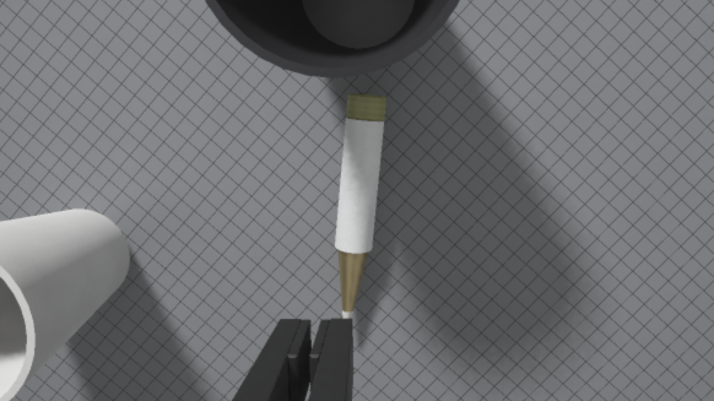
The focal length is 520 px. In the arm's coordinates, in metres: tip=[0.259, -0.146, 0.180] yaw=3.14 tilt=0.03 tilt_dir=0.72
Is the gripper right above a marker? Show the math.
Marker: at (358, 191)
Spot straight below the gripper: (359, 218)
Offset right in the picture: about 0.001 m
Offset up in the picture: about 0.013 m
Picture right, in the arm's axes = (cos(yaw), sin(yaw)) = (cos(3.14), sin(3.14)) = (-1.000, 0.002)
Picture up, in the arm's axes = (-sin(yaw), cos(yaw)) = (-0.002, -1.000)
Move = offset right * picture right + offset up * picture up = 0.001 * (-1.000, 0.002) + 0.013 * (-0.002, -1.000) = (-0.001, -0.013) m
New position = tip + move = (0.259, -0.146) + (-0.001, -0.013) = (0.258, -0.159) m
Distance to move = sqrt((-0.001)^2 + (-0.013)^2) = 0.013 m
Lined up (within 0.02 m)? 0.013 < 0.02, so yes
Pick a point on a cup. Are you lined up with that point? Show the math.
Cup: at (52, 286)
Spot straight below the gripper: (359, 218)
Offset right in the picture: about -0.116 m
Offset up in the picture: about -0.013 m
Picture right, in the arm's axes = (cos(yaw), sin(yaw)) = (cos(3.14), sin(3.14)) = (-1.000, 0.002)
Picture up, in the arm's axes = (-sin(yaw), cos(yaw)) = (-0.002, -1.000)
Move = offset right * picture right + offset up * picture up = -0.116 * (-1.000, 0.002) + (-0.013) * (-0.002, -1.000) = (0.116, 0.013) m
New position = tip + move = (0.259, -0.146) + (0.116, 0.013) = (0.375, -0.133) m
Distance to move = sqrt(0.116^2 + 0.013^2) = 0.117 m
Lined up (within 0.02 m)? 0.117 >= 0.02, so no
